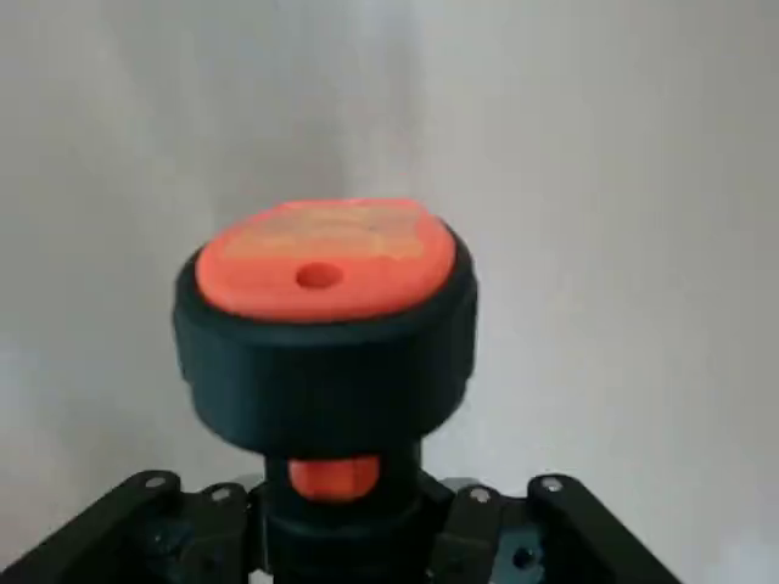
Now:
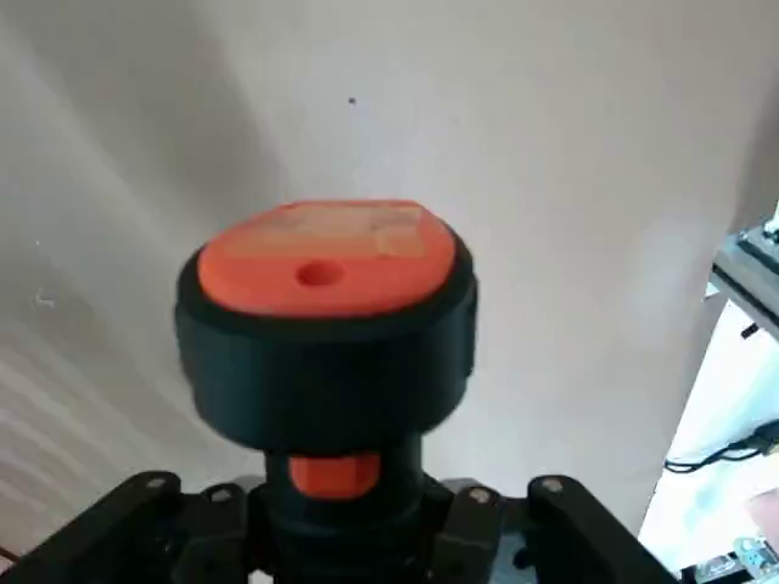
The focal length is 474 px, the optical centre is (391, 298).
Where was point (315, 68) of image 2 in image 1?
hidden
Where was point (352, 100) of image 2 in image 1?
hidden
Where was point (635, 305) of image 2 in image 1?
out of view
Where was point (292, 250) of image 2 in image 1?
moved
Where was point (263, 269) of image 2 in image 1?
moved
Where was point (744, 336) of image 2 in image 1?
out of view
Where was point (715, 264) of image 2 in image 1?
out of view
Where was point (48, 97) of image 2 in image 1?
hidden
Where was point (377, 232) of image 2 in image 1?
moved
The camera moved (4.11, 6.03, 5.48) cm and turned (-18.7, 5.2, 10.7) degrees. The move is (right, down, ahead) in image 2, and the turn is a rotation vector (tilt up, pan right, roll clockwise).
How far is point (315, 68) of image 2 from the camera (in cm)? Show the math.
Match in image 1: hidden, so can't triangulate
Depth ≈ 23.6 cm
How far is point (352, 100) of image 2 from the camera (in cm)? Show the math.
Match in image 1: hidden, so can't triangulate
Depth ≈ 25.2 cm
